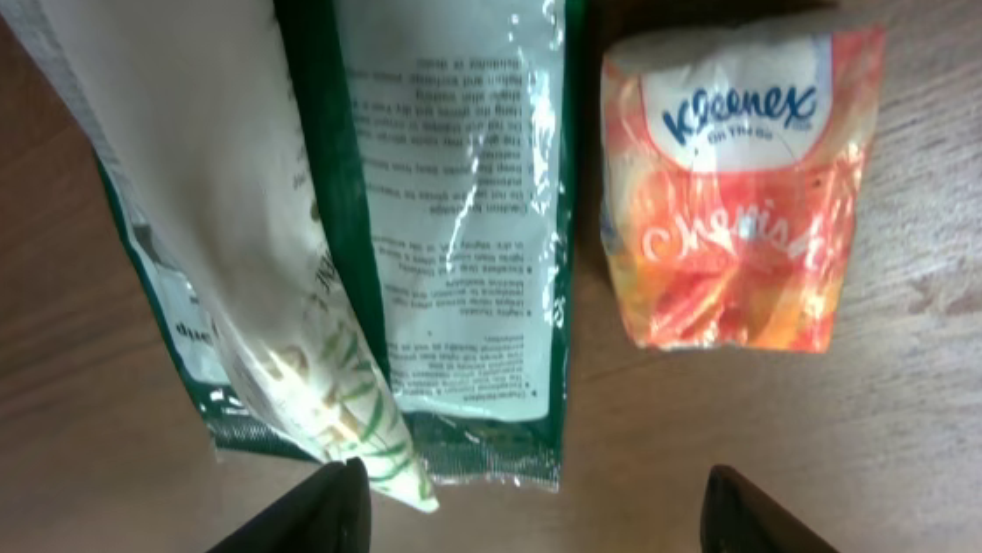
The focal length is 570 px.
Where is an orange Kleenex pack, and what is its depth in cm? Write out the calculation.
Pixel: (734, 196)
Opposite edges: (735, 345), (743, 28)
Size in the image = √((743 − 735)² + (345 − 28)²) = 317 px
Physical size ≈ 7.5 cm
Depth = focal length × physical size ÷ size in the image = 570 × 7.5 ÷ 317 = 13.5 cm
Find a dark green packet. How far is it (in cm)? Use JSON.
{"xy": [473, 203], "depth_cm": 14.7}
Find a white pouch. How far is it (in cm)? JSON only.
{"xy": [280, 326], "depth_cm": 11.9}
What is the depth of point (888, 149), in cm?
14.0
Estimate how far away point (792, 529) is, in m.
0.071
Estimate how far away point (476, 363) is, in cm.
18.0
